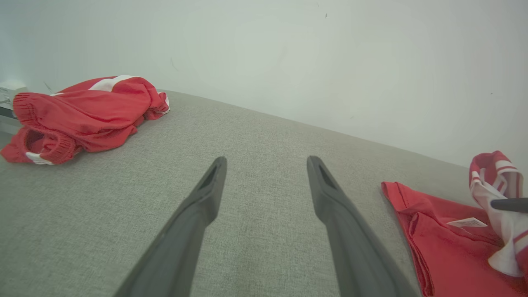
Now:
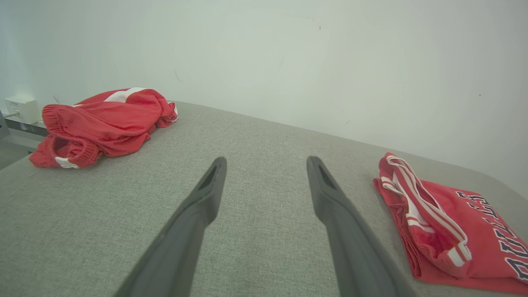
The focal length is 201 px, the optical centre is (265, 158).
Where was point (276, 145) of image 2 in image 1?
[275, 142]
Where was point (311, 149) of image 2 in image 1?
[312, 147]
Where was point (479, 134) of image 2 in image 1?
[488, 134]
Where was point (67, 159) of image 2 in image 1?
[39, 155]
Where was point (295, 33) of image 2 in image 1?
[299, 20]
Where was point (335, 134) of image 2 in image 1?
[338, 130]
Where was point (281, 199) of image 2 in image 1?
[278, 204]
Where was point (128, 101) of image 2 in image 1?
[115, 90]
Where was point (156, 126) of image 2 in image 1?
[144, 118]
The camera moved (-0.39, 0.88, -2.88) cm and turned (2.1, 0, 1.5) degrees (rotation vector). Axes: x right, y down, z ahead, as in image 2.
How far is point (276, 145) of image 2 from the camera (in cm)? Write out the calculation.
In image 1: (275, 142)
Lens distortion: small
With the camera's turn undone = (275, 142) rotated by (-2.1, 0, -1.5) degrees = (275, 149)
Disparity in y = 149 − 145 = 4 px, too small to triangulate
Depth by eye ≈ 37.9 cm
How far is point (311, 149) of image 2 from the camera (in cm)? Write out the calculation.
In image 1: (312, 147)
Lens distortion: small
With the camera's turn undone = (312, 147) rotated by (-2.1, 0, -1.5) degrees = (312, 153)
Disparity in y = 153 − 149 = 4 px, too small to triangulate
Depth by eye ≈ 39.3 cm
